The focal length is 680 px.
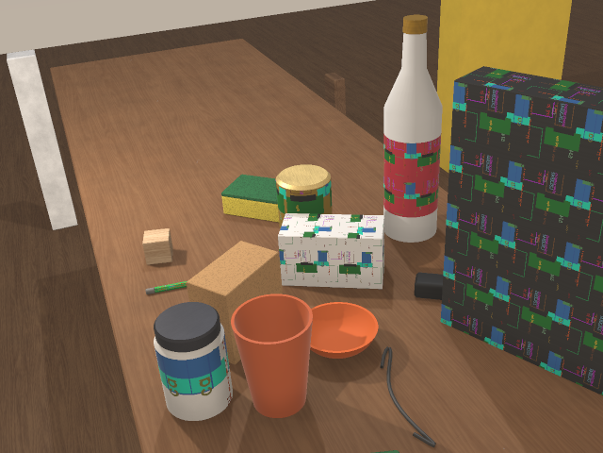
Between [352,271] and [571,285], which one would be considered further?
[352,271]

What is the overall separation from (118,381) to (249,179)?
0.92 m

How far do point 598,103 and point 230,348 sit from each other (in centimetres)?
44.0

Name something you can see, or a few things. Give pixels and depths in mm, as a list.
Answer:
- sponge (252, 198): 1026 mm
- cup (274, 360): 635 mm
- block (157, 246): 935 mm
- box (332, 250): 847 mm

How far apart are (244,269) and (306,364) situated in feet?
0.46

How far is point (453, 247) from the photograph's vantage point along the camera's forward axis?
74.2cm

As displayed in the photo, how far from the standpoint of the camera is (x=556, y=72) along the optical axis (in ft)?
8.69

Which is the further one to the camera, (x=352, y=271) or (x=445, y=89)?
(x=445, y=89)

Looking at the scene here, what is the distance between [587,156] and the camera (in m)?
0.59

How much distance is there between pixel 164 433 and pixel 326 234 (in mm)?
307

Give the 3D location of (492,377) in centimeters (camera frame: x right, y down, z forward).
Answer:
(20.0, 15.8, 71.7)

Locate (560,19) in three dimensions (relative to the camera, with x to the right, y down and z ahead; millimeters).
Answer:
(963, -770, 2543)

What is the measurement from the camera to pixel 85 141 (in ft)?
4.47

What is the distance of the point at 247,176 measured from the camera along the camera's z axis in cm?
109.2

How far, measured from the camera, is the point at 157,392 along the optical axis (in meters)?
0.73

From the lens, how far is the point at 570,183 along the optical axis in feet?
2.02

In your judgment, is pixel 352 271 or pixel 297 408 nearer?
pixel 297 408

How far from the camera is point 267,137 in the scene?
4.355ft
